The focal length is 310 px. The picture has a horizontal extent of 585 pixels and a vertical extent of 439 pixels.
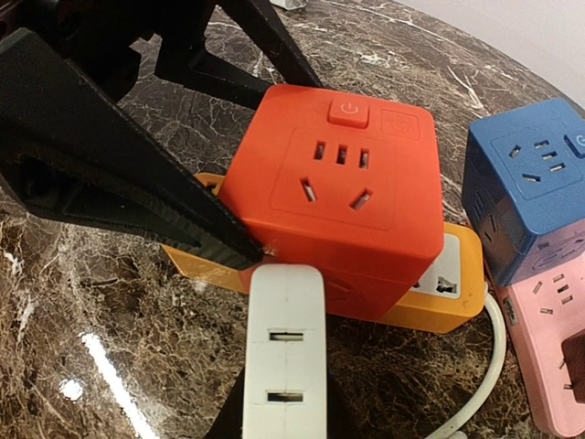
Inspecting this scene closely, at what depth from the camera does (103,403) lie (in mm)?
122

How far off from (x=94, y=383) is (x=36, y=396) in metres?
0.04

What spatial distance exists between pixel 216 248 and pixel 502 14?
54.3 centimetres

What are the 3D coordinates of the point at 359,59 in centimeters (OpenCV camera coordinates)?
(7.9, -16.8, 29.2)

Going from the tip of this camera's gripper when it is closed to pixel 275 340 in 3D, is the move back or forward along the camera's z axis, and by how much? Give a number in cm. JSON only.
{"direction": "back", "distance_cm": 3.2}

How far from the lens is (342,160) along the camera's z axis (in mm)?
85

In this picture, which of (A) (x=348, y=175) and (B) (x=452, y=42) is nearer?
(A) (x=348, y=175)

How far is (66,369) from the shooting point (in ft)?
0.42

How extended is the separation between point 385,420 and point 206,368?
0.292 feet

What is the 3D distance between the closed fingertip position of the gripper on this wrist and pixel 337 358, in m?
0.05

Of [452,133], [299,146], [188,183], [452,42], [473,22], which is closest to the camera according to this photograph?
[188,183]

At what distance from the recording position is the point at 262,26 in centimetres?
9.5

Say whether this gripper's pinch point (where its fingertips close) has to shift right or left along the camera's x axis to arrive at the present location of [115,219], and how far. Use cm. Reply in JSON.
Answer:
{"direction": "left", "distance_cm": 4.7}

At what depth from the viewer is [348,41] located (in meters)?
0.32

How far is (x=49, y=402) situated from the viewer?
0.12m

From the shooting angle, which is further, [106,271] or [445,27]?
[445,27]

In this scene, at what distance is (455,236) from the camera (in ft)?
0.44

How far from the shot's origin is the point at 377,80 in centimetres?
26.9

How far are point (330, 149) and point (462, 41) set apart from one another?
0.43m

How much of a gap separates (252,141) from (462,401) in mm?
155

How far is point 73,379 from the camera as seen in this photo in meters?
0.13

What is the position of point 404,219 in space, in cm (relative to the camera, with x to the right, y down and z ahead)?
(3.0, 0.0, 7.4)

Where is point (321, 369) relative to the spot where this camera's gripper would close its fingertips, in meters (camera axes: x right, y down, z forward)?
(0.007, -0.022, -0.036)

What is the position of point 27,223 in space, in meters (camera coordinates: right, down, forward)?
(-0.193, 0.002, 0.182)

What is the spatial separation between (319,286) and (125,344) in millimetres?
127

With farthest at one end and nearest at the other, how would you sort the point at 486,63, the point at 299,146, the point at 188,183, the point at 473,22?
the point at 473,22 → the point at 486,63 → the point at 299,146 → the point at 188,183
